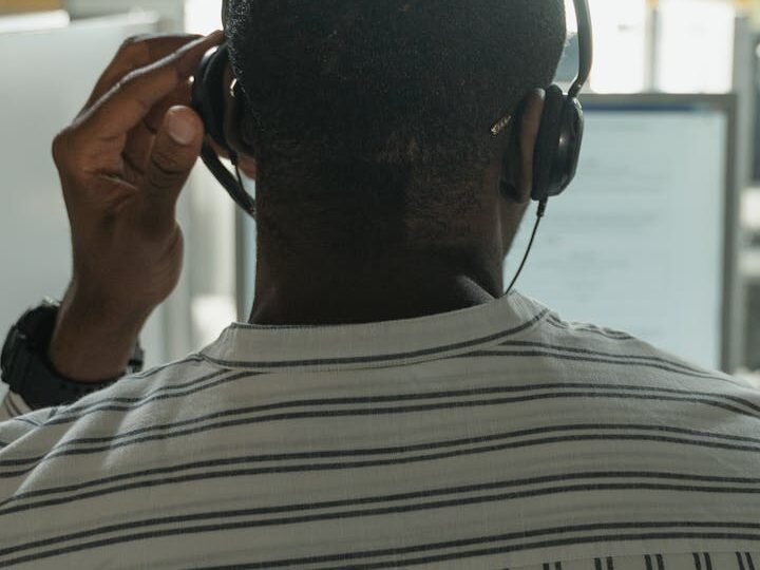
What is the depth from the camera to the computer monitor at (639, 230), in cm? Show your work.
Opposite edges: (701, 93), (701, 364)
Physical size parallel to the image plane ≈ 21.9 cm
Size in pixels = 364 − 93 = 271 px
Focal length ≈ 2120 px
Depth = focal length × physical size ÷ size in pixels = 2120 × 21.9 ÷ 271 = 171.3 cm
